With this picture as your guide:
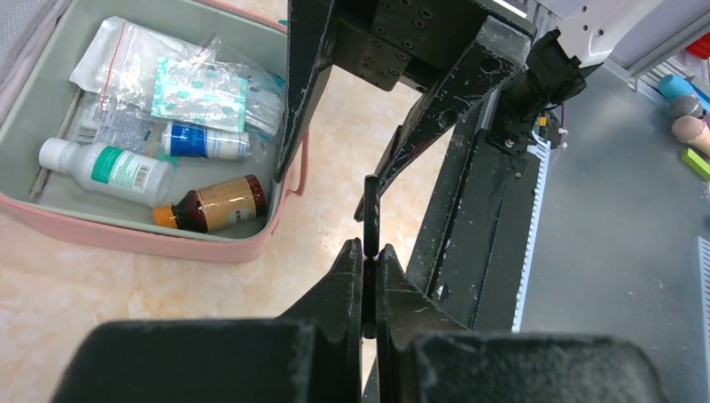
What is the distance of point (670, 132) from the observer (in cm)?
76.2

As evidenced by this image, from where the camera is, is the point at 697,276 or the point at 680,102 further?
the point at 680,102

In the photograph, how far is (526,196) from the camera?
564 millimetres

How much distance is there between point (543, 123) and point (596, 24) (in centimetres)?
20.8

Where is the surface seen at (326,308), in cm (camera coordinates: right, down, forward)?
(-0.6, 2.3, 8.4)

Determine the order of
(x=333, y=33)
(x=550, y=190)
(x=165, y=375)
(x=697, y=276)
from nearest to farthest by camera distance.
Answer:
(x=165, y=375) → (x=333, y=33) → (x=550, y=190) → (x=697, y=276)

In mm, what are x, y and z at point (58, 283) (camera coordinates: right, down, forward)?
(-264, 73, 346)

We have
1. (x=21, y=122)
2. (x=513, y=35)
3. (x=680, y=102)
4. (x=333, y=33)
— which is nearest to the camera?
(x=513, y=35)

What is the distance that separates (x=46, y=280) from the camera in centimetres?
34.4

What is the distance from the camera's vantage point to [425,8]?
0.153 metres

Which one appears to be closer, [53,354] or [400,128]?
[400,128]

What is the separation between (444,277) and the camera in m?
0.474

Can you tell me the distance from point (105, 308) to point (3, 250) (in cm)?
9.7

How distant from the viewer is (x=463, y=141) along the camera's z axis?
0.576 meters

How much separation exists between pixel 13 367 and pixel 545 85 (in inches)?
25.93

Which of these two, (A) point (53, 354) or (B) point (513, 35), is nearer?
(B) point (513, 35)

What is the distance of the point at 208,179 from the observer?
418mm

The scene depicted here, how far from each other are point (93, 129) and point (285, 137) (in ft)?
0.953

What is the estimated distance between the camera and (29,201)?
35.4cm

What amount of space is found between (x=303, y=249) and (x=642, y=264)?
0.546 metres

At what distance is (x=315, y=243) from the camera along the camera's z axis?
0.438 meters

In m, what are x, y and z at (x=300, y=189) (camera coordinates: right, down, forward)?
(-0.063, -0.014, 0.451)

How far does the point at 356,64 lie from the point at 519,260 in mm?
407
